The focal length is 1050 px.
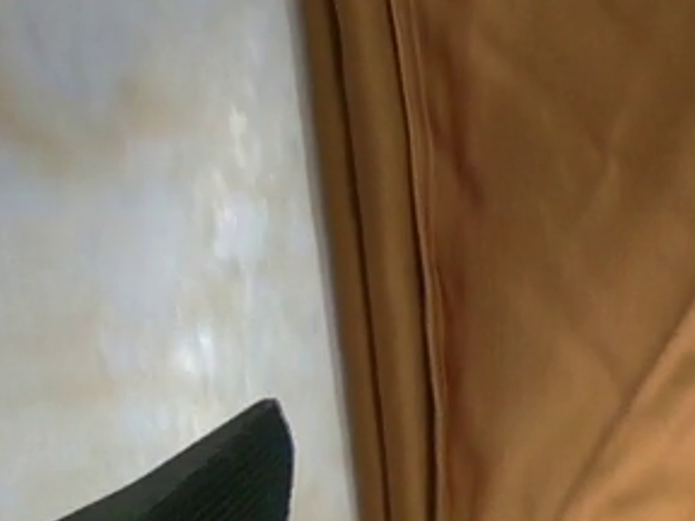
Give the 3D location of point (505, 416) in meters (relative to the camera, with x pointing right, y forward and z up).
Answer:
(0.042, 0.268, -0.041)

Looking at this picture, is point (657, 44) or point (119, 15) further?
point (657, 44)

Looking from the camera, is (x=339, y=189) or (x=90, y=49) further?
(x=339, y=189)

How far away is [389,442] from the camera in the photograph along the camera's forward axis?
0.824 feet

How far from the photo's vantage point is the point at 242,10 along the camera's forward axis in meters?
0.208

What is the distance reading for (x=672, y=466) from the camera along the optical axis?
32.0 centimetres

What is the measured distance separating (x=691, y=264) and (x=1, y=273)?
181 millimetres

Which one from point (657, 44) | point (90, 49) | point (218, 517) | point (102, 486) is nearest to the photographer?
point (218, 517)

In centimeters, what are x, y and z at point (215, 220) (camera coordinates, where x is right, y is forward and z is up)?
(-2.5, 21.9, 0.8)

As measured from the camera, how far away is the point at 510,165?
24.6 centimetres

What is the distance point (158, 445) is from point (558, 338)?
10.4cm

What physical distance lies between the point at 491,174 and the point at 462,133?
14 millimetres

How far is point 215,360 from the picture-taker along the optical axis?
229 mm

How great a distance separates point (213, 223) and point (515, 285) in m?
0.078

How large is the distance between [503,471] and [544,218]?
0.071 m

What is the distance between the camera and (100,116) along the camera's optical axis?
7.94 inches

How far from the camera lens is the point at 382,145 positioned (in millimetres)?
224

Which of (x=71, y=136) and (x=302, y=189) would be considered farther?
(x=302, y=189)

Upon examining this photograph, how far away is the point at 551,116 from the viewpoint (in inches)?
9.76

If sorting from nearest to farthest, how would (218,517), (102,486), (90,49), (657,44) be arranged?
(218,517) < (90,49) < (102,486) < (657,44)

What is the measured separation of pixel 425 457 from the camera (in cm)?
25.7

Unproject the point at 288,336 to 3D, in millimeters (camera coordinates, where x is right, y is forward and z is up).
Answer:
(-12, 236, -17)
